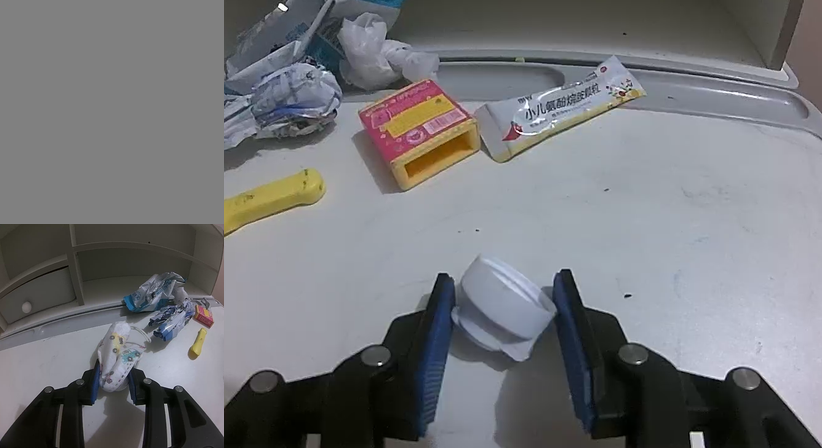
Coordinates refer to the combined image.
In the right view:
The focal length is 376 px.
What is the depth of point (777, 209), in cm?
13.8
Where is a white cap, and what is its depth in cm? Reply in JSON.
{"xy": [503, 307], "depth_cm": 9.7}
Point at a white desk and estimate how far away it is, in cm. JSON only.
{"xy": [718, 221], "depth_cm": 13.8}
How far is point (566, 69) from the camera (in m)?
0.212
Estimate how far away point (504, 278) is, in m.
0.102
